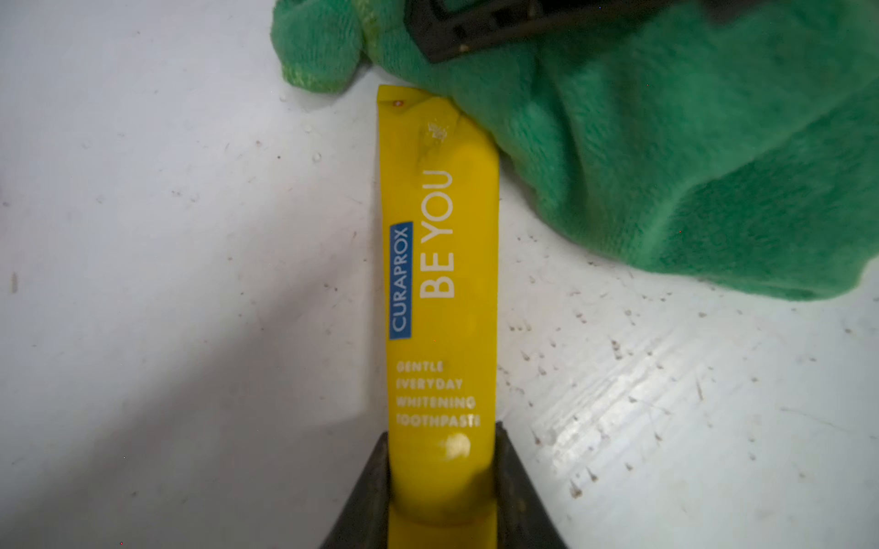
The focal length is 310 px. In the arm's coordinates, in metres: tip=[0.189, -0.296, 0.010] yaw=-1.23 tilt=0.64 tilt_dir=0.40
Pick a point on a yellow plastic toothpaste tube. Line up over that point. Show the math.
Yellow plastic toothpaste tube: at (437, 153)
Going straight down, the gripper lands at: (438, 443)
Gap right in the image ≈ 0.001 m
Gap up in the image ≈ 0.083 m
Image right, in the arm's axes = (cos(yaw), sin(yaw)) = (cos(-1.23), sin(-1.23)) = (0.334, -0.942)
Image up, in the arm's axes = (-sin(yaw), cos(yaw)) = (0.942, 0.334)
Move = gap right * image right + gap up * image up = 0.001 * (0.334, -0.942) + 0.083 * (0.942, 0.334) = (0.079, 0.027) m
Target = tip + move = (0.189, -0.296) + (0.079, 0.027) = (0.268, -0.269) m
Length of the move = sqrt(0.079^2 + 0.027^2) = 0.083 m
Lined up before moving (within 0.02 m)? 0.083 >= 0.02, so no
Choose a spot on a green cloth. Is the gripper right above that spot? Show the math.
Green cloth: at (688, 138)
Going straight down, the gripper lands at: (438, 443)
Gap right in the image ≈ 0.053 m
Gap up in the image ≈ 0.068 m
Image right, in the arm's axes = (cos(yaw), sin(yaw)) = (cos(-1.23), sin(-1.23)) = (0.334, -0.942)
Image up, in the arm's axes = (-sin(yaw), cos(yaw)) = (0.942, 0.334)
Move = gap right * image right + gap up * image up = 0.053 * (0.334, -0.942) + 0.068 * (0.942, 0.334) = (0.082, -0.027) m
Target = tip + move = (0.189, -0.296) + (0.082, -0.027) = (0.271, -0.323) m
Length of the move = sqrt(0.082^2 + (-0.027)^2) = 0.086 m
Lined up (within 0.02 m)? 0.086 >= 0.02, so no
